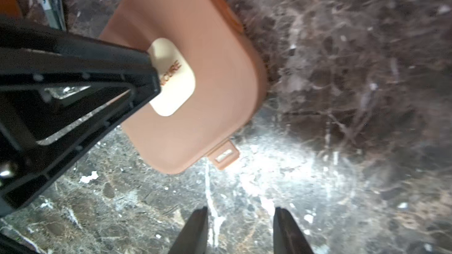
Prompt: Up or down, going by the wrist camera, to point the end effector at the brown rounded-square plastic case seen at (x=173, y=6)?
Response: Up.

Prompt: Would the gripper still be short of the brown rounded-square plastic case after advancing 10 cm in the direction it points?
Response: Nope.

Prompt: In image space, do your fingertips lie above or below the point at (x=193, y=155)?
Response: Below.

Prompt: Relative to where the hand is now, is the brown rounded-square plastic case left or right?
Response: Left.

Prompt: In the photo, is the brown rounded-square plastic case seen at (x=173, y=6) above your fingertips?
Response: Yep.

